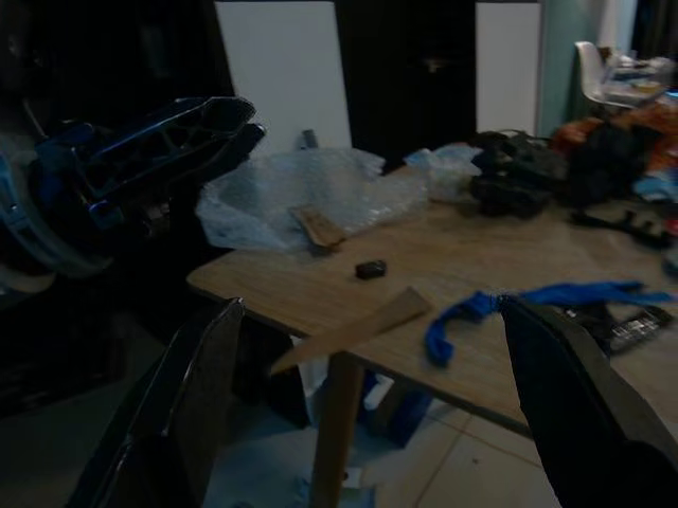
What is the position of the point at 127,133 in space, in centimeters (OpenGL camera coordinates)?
(-9.1, 4.9, -18.3)

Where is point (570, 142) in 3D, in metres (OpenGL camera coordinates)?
(0.311, 0.143, -0.571)

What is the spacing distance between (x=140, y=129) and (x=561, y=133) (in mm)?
577

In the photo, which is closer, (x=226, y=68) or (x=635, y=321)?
(x=635, y=321)

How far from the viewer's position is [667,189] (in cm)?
49.7

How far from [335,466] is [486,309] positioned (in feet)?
1.351

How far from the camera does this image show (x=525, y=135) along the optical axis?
0.576 meters

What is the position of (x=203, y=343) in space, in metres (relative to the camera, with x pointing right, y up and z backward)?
(-0.026, -0.018, -0.082)

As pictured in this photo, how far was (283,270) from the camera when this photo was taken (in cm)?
50.4

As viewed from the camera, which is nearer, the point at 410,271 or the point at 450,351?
the point at 450,351

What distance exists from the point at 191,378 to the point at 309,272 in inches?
16.43

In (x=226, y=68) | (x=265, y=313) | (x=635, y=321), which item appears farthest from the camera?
(x=226, y=68)

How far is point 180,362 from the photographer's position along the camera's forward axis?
0.076 meters

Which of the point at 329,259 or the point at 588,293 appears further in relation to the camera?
the point at 329,259

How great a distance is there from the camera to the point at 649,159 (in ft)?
1.743

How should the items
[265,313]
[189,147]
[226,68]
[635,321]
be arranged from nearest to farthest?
[189,147]
[635,321]
[265,313]
[226,68]

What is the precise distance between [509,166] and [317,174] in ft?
0.807

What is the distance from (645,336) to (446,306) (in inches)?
5.78

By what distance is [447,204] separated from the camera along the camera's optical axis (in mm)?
607

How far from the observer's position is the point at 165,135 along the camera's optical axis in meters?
0.186

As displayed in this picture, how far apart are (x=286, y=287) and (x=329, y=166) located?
0.648 ft

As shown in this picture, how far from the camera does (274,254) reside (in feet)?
1.801

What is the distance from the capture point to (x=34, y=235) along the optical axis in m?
0.189
